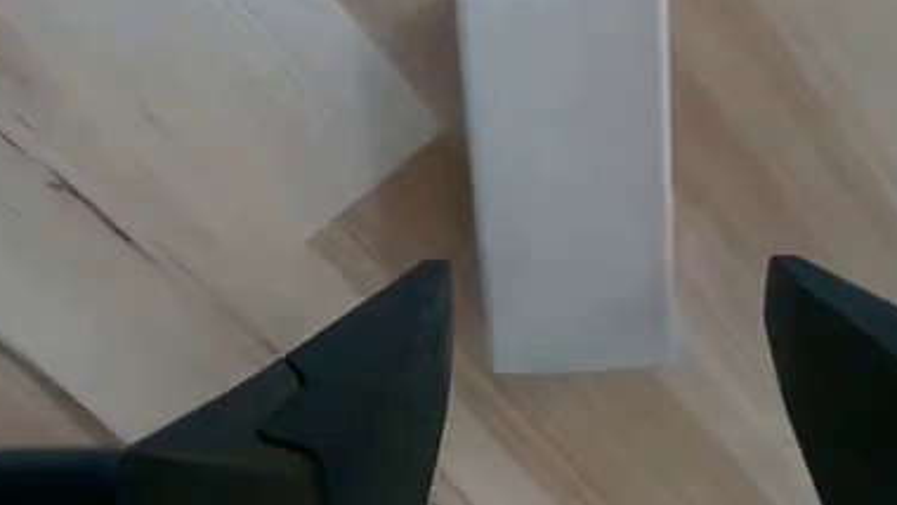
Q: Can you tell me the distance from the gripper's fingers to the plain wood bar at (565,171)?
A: 2.0 centimetres
